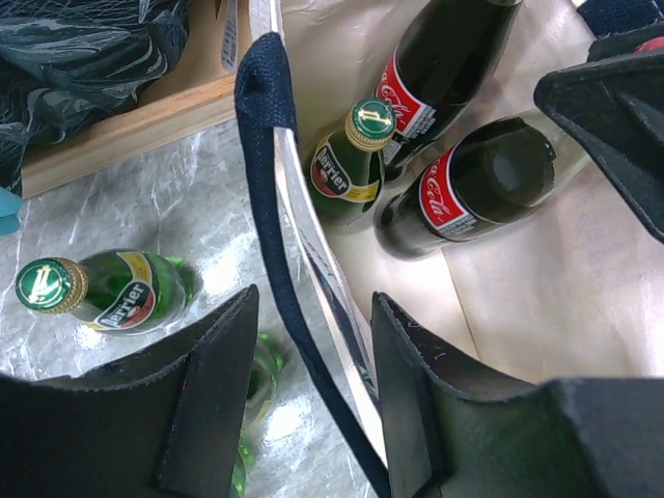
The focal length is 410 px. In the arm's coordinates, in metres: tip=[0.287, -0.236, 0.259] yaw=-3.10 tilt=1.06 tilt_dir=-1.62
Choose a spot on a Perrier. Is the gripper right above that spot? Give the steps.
Perrier: pixel (120, 291)
Spot straight below the gripper: (285, 312)
Gap right in the picture ≈ -0.106 m
Gap up in the picture ≈ 0.008 m
Picture right, in the arm's axes = (cos(yaw), sin(yaw)) = (cos(-3.10), sin(-3.10)) = (-0.999, -0.042)
Picture up, in the arm's axes = (-sin(yaw), cos(yaw)) = (0.042, -0.999)
Move = gap right × picture right + gap up × picture up = -0.106 × (-0.999, -0.042) + 0.008 × (0.042, -0.999) = (0.106, -0.004) m
New position = tip + move = (0.287, -0.236) + (0.106, -0.004) = (0.393, -0.240) m
Length of the move = √(0.106² + (-0.004)²) = 0.106 m
Lined up (within 0.02 m)? 0.106 ≥ 0.02, so no
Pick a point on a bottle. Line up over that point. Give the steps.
Bottle: pixel (452, 44)
Spot straight below the gripper: (285, 312)
Gap right in the picture ≈ 0.074 m
Gap up in the picture ≈ 0.136 m
Picture right, in the arm's axes = (cos(yaw), sin(yaw)) = (cos(-3.10), sin(-3.10)) = (-0.999, -0.042)
Picture up, in the arm's axes = (-sin(yaw), cos(yaw)) = (0.042, -0.999)
Move = gap right × picture right + gap up × picture up = 0.074 × (-0.999, -0.042) + 0.136 × (0.042, -0.999) = (-0.068, -0.139) m
New position = tip + move = (0.287, -0.236) + (-0.068, -0.139) = (0.219, -0.375) m
Length of the move = √((-0.068)² + (-0.139)²) = 0.155 m
Lined up already (within 0.02 m)? 0.155 ≥ 0.02, so no
